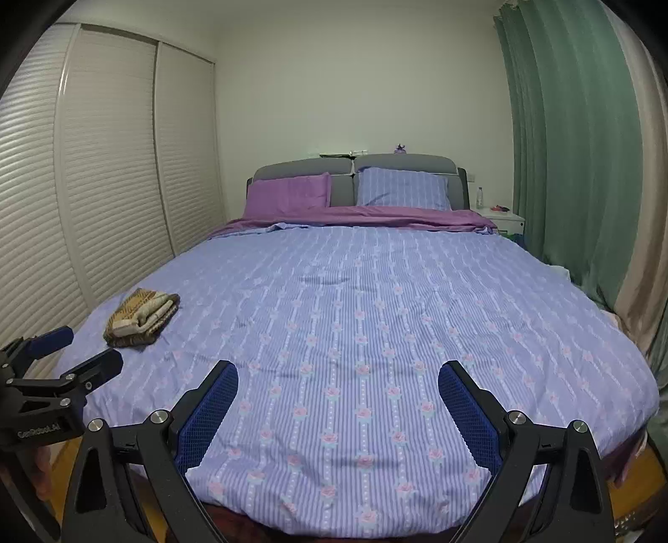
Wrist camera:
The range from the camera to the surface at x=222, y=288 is 26.4 inches.
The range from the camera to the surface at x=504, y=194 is 74.7 inches.
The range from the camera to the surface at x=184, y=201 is 69.7 inches.
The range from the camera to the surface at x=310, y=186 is 72.7 inches.
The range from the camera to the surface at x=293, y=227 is 48.8 inches.
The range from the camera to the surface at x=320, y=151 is 81.7 inches.
